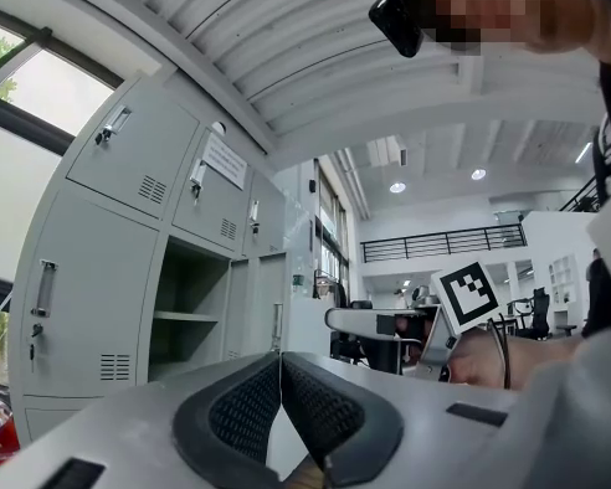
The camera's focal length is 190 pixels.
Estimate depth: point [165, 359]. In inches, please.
Approx. 21.6 inches

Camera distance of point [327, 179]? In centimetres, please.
Approx. 518.4 centimetres

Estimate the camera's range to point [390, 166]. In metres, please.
Approx. 5.383 metres

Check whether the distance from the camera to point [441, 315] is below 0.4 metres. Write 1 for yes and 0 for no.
1

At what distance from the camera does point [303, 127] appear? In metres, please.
Approx. 1.725 metres

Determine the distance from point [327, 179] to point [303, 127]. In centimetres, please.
Approx. 357.4 centimetres

